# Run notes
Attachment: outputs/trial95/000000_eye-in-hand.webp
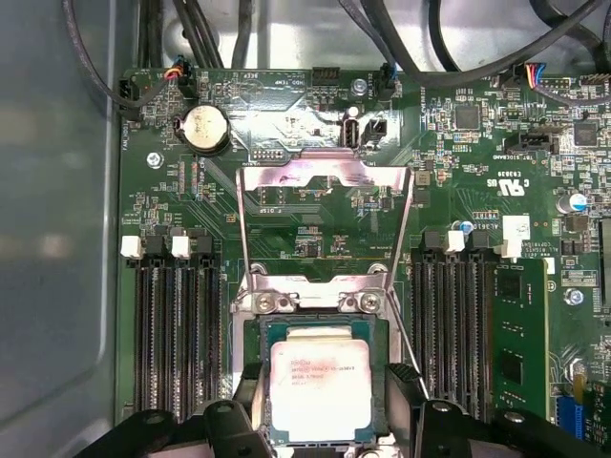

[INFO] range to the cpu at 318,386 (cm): 16
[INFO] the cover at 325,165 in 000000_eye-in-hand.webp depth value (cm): 17
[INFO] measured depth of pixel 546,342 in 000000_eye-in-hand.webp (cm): 14
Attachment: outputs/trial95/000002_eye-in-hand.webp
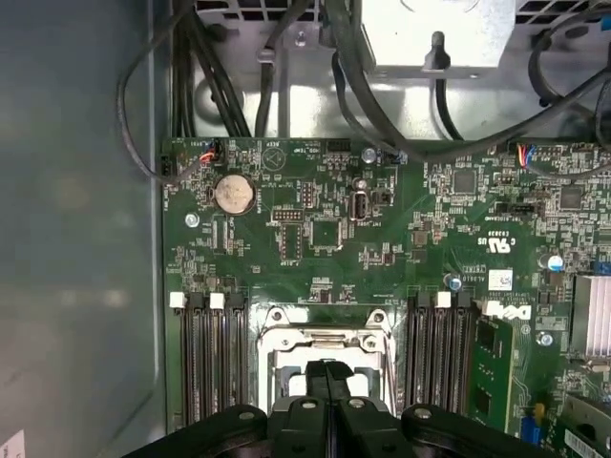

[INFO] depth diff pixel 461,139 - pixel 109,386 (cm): 4
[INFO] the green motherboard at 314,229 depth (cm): 21
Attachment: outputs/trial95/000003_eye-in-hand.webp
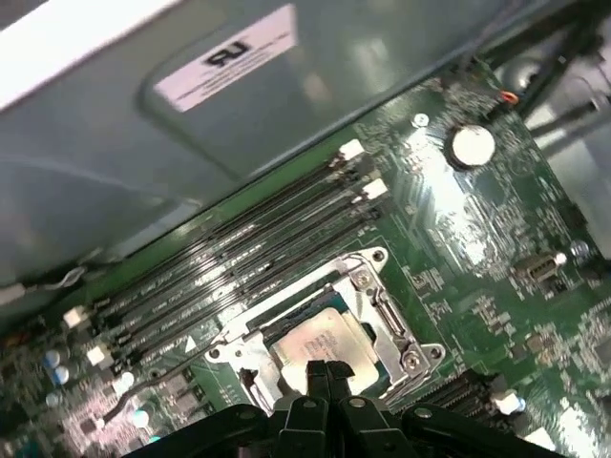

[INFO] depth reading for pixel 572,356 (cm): 19
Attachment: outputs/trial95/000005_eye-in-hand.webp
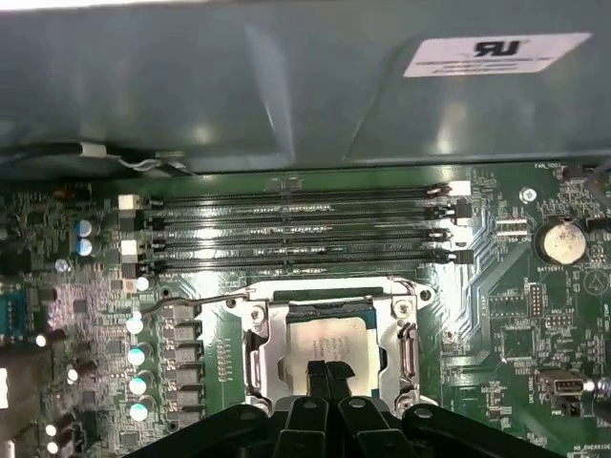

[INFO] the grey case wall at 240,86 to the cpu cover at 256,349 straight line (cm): 13
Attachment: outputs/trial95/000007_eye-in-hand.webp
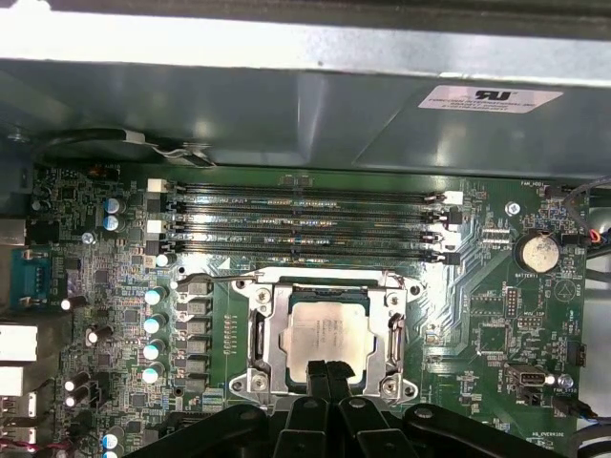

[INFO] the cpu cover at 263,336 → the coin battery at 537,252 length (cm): 15
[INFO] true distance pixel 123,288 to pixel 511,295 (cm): 21
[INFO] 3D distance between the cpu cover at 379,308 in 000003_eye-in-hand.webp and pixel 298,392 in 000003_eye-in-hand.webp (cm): 6
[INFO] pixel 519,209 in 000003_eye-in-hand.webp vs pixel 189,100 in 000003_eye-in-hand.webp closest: pixel 189,100 in 000003_eye-in-hand.webp
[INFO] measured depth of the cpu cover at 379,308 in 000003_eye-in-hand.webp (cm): 18
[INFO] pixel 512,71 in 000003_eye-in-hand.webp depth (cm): 20
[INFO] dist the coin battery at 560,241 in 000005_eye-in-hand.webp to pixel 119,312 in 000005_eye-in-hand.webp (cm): 21
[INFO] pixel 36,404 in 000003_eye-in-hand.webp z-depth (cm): 19
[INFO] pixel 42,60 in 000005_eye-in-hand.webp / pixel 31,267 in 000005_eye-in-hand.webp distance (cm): 15
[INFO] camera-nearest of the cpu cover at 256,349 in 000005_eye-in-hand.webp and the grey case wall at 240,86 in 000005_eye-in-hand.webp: grey case wall
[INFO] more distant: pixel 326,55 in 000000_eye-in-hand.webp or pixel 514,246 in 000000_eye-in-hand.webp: pixel 326,55 in 000000_eye-in-hand.webp
